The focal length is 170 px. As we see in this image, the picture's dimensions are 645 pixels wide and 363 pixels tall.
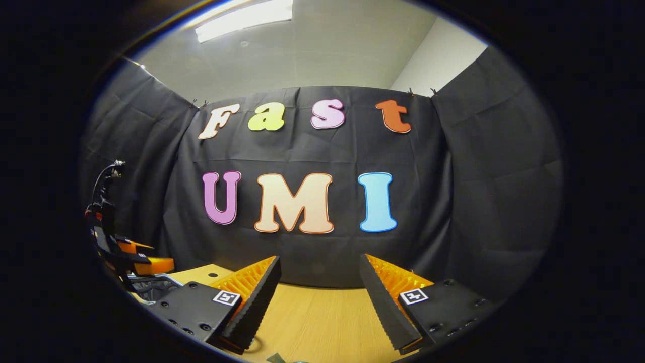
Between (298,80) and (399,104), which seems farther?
(298,80)

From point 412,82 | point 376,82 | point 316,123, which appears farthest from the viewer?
point 376,82

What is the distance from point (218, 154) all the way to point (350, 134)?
30.78 inches

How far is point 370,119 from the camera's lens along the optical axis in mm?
847

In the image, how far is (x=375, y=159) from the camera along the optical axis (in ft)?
2.581

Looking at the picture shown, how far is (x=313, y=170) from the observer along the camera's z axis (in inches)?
30.75

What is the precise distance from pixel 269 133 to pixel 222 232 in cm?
66.6

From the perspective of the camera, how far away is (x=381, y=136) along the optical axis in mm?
818

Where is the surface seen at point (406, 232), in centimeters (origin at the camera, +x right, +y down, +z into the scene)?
(40.9, 26.1, 68.4)

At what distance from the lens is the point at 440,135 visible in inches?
31.54

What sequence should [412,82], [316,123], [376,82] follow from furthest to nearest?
[376,82] → [412,82] → [316,123]

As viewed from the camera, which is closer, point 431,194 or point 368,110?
point 431,194

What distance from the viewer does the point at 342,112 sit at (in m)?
0.870

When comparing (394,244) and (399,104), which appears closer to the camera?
(394,244)

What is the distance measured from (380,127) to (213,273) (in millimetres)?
1328

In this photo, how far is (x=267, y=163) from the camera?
786mm

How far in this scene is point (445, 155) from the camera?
783 mm

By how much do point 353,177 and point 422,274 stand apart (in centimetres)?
75.5

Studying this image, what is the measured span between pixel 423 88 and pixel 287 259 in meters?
2.133

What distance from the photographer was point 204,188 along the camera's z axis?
751 mm

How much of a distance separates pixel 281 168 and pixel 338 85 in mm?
779

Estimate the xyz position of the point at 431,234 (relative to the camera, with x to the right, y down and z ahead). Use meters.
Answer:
(0.588, 0.302, 0.695)

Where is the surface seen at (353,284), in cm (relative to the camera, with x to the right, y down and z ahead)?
(14.7, 53.6, 63.3)
